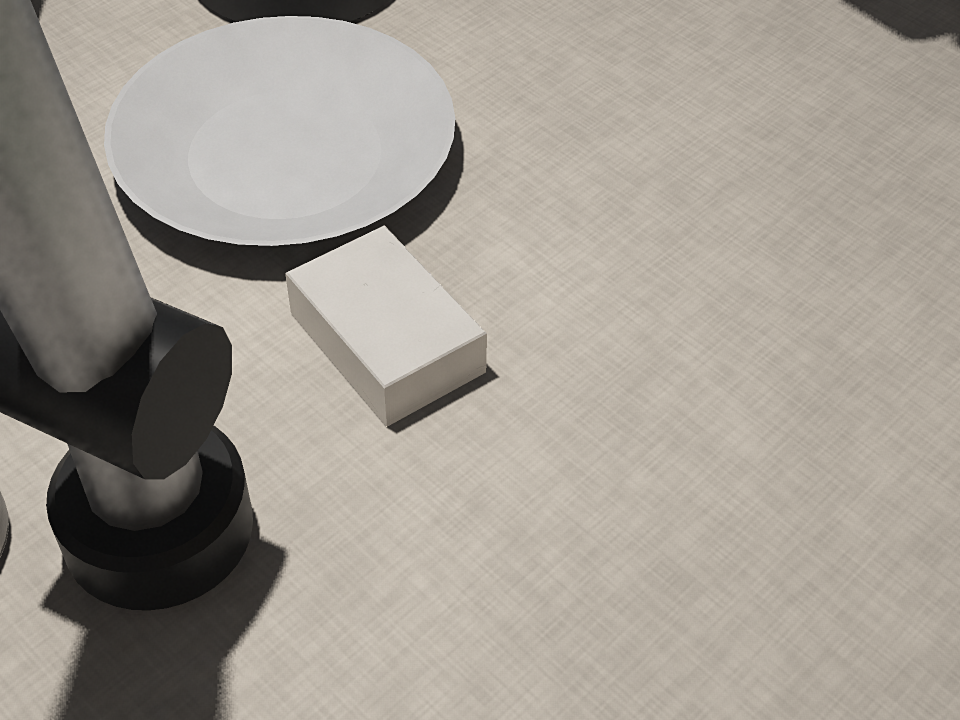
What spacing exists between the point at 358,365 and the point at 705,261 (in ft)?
0.580

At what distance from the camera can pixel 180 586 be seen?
503 mm

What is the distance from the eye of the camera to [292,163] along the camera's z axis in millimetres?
669

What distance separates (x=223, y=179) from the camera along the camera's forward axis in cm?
66.1

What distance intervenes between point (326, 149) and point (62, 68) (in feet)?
0.521

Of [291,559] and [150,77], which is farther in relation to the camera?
[150,77]

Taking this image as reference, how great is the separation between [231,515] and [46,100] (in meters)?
0.202

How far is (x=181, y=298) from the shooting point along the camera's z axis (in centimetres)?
61.6

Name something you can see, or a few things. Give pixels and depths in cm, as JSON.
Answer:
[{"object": "box", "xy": [387, 324], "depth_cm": 57.1}]

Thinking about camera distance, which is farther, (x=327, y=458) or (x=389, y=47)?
(x=389, y=47)

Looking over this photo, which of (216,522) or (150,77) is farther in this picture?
(150,77)

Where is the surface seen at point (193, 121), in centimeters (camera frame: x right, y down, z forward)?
(-14.4, -11.9, 68.5)

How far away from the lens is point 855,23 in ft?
2.472

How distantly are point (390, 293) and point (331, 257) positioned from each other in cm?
3.4

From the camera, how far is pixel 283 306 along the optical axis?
2.014ft

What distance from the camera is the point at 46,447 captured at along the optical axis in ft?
1.845

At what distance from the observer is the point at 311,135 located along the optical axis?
68.2 cm

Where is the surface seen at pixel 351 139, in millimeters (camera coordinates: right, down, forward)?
(-64, -110, 681)
